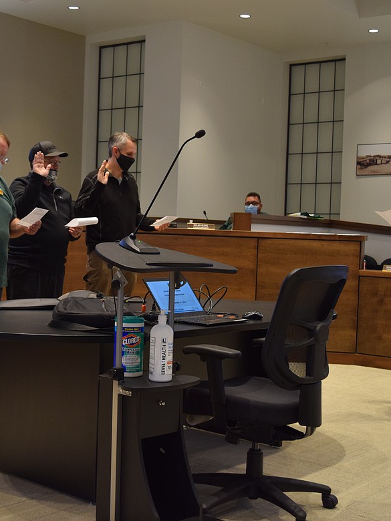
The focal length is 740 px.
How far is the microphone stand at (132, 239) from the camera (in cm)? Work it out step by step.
Edge pixels: (206, 132), (130, 251)
Real size ~ 44.0 cm
Size in the image = sqrt((206 - 130)**2 + (251 - 132)**2) = 141 px
Depth = focal length * real size / size in the image = 740 * 44.0 / 141 = 230.9 cm
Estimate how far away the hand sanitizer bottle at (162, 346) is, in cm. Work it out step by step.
Edge pixels: (162, 310), (161, 382)
Real size ~ 21.6 cm
Size in the image = sqrt((162 - 161)**2 + (382 - 310)**2) = 72 px
Depth = focal length * real size / size in the image = 740 * 21.6 / 72 = 222.0 cm
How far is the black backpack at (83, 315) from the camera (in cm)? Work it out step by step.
Edge pixels: (52, 310), (116, 314)
Real size ~ 21.5 cm
Size in the image = sqrt((116 - 52)**2 + (314 - 310)**2) = 64 px
Depth = focal length * real size / size in the image = 740 * 21.5 / 64 = 248.6 cm
